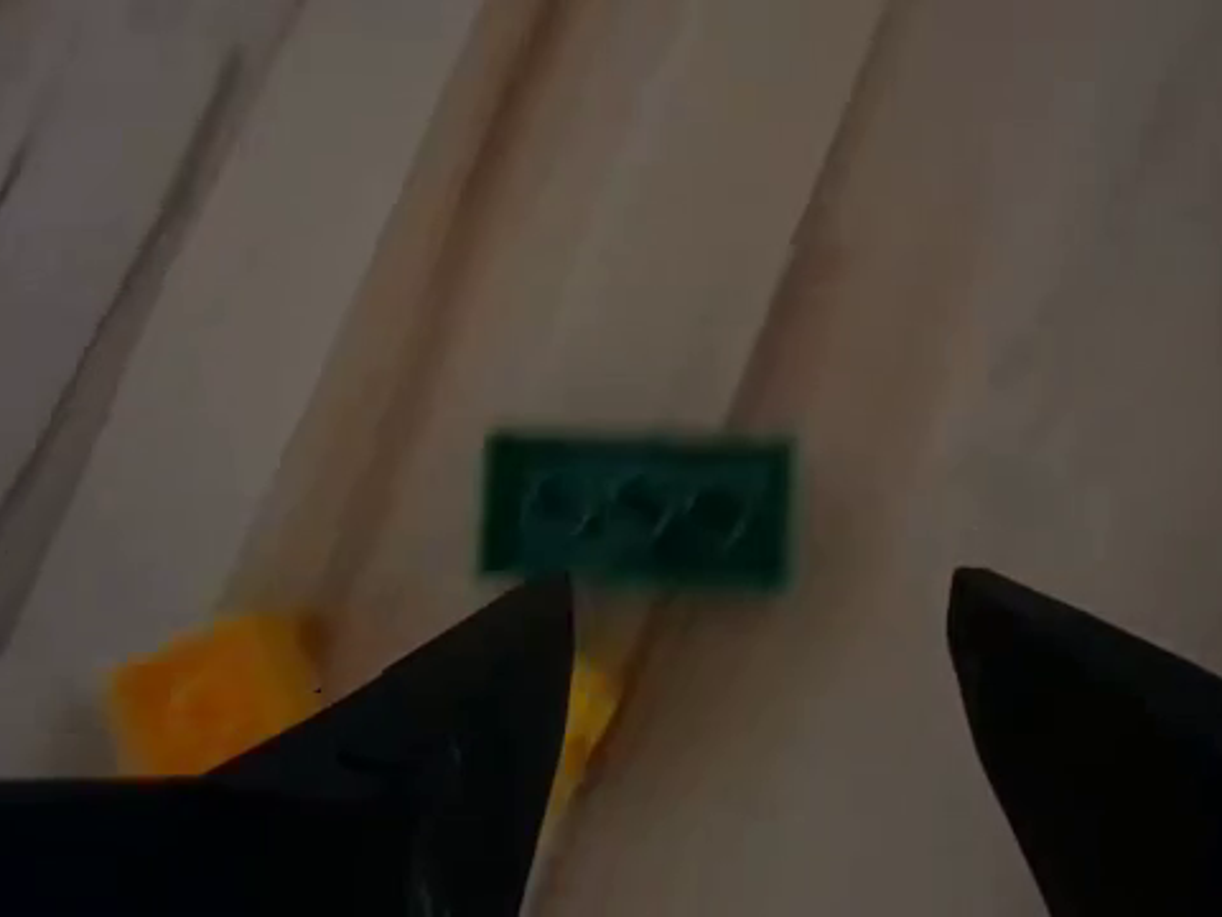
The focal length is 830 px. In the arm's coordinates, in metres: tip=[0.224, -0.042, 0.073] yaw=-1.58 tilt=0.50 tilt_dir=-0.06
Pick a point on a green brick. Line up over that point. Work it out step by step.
Green brick: pixel (635, 510)
Spot straight below the gripper: (728, 602)
Gap right in the image ≈ -0.020 m
Gap up in the image ≈ 0.019 m
Image right, in the arm's axes = (cos(yaw), sin(yaw)) = (cos(-1.58), sin(-1.58)) = (-0.009, -1.000)
Image up, in the arm's axes = (-sin(yaw), cos(yaw)) = (1.000, -0.009)
Move = gap right × image right + gap up × image up = -0.020 × (-0.009, -1.000) + 0.019 × (1.000, -0.009) = (0.019, 0.020) m
New position = tip + move = (0.224, -0.042) + (0.019, 0.020) = (0.243, -0.022) m
Length of the move = √(0.019² + 0.020²) = 0.028 m
Lined up before the move (within 0.02 m)? 0.028 ≥ 0.02, so no
